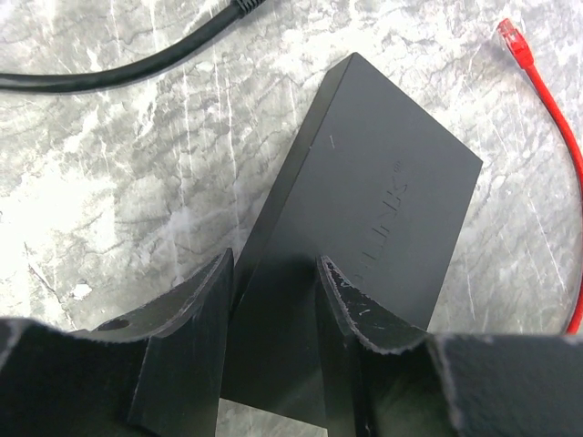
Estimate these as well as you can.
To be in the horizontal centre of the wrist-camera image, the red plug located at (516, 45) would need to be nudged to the left.
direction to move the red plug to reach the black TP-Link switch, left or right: left
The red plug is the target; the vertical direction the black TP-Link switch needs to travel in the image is up.
